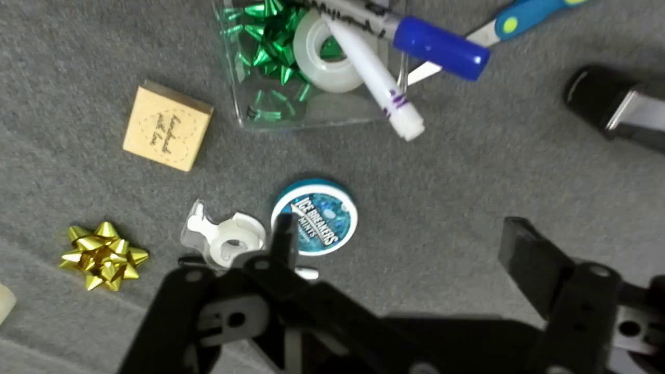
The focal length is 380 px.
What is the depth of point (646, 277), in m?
0.46
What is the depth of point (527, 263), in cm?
14.0
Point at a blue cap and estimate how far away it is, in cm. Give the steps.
Position in the image: (430, 43)
Opposite edges: (397, 29), (484, 67)
Span in the image = sqrt((484 - 397)^2 + (67 - 29)^2) = 95 px
Real span: about 4.7 cm
Depth = focal length * real span / span in the image = 380 * 4.7 / 95 = 18.8 cm
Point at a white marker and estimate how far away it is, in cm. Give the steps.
Position in the image: (405, 118)
Opposite edges: (334, 20), (417, 136)
Span in the image = sqrt((417 - 334)^2 + (136 - 20)^2) = 143 px
Real span: about 8.1 cm
Depth = focal length * real span / span in the image = 380 * 8.1 / 143 = 21.5 cm
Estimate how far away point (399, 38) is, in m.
0.19
